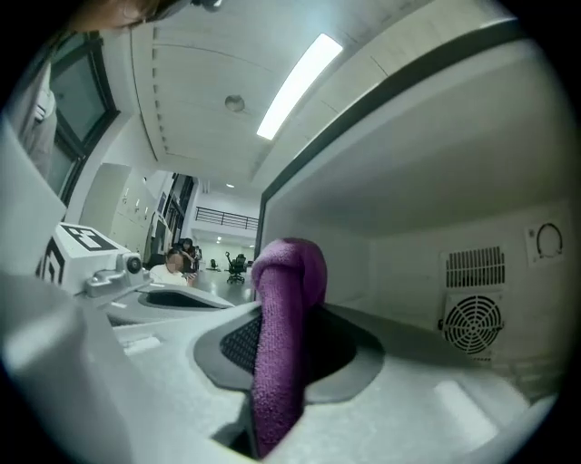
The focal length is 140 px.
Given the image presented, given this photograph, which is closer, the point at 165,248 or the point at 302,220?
the point at 302,220

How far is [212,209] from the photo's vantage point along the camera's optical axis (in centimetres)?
443.9

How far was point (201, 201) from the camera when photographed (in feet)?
14.108

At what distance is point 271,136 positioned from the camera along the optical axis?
1.351 meters

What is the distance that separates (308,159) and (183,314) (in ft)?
0.465

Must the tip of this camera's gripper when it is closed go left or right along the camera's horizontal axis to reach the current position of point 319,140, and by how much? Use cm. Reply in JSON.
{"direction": "right", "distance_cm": 2.6}

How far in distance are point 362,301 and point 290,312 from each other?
0.662 ft

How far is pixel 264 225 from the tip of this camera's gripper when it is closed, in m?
0.079

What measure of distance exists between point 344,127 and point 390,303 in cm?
25.4

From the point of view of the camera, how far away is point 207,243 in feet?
15.360

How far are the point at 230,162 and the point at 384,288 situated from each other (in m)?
2.836

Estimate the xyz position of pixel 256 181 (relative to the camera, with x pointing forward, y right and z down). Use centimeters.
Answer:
(285.2, -77.6, -113.1)

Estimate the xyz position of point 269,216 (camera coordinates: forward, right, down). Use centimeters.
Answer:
(14.8, -2.5, -1.8)

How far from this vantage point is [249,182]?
2.721 metres

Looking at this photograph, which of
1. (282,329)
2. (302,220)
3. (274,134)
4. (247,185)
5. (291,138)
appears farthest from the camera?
(247,185)

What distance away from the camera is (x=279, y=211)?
0.143 metres

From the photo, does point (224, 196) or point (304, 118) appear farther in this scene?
point (224, 196)

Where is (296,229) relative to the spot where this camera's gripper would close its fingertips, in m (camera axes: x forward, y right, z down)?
(0.044, 0.012, -0.057)

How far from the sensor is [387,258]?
0.205 m

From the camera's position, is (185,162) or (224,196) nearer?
(185,162)

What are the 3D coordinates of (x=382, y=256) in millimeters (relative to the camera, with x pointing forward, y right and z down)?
(212, 159, 42)

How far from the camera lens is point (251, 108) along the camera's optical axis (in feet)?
4.211

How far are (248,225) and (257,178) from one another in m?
2.488

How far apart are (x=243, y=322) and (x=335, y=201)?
0.368 feet

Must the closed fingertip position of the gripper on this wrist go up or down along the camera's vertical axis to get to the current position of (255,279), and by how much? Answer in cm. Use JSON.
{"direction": "up", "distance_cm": 2.2}

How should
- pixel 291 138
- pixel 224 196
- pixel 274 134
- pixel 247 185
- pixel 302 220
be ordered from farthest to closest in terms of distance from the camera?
pixel 224 196, pixel 247 185, pixel 291 138, pixel 274 134, pixel 302 220

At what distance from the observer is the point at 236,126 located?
5.025ft
